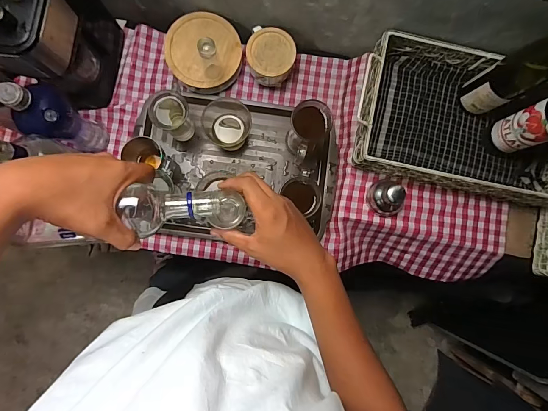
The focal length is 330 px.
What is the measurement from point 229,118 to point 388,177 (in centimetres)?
34.3

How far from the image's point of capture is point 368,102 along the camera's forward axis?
64.2 cm

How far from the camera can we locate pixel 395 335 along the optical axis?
139.0 cm

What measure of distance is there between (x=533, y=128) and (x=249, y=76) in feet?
1.773

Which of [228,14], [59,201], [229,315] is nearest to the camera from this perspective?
[59,201]

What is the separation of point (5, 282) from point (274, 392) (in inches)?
57.20

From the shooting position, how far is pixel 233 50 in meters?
0.684

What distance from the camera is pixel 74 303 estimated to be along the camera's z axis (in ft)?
4.337

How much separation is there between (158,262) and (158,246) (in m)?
0.611

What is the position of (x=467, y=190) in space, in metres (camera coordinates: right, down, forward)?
(0.400, -0.031, 0.691)

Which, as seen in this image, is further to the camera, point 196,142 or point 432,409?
point 432,409

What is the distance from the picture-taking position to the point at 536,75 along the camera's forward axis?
565mm

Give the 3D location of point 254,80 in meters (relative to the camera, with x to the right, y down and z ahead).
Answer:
(-0.043, -0.272, 0.725)

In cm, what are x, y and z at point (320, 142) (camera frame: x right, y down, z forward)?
(10.1, -13.8, 72.7)

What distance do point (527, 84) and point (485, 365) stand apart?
1008 millimetres

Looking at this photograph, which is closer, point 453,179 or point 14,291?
point 453,179

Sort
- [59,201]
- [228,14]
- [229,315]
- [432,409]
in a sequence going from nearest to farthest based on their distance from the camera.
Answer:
[59,201]
[229,315]
[228,14]
[432,409]

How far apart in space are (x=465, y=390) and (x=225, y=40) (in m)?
1.285

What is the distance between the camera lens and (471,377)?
111.5 cm

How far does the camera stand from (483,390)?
3.452ft

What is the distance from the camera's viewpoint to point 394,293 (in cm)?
141.3

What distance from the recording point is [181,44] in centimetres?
67.5

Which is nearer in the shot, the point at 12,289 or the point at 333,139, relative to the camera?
the point at 333,139
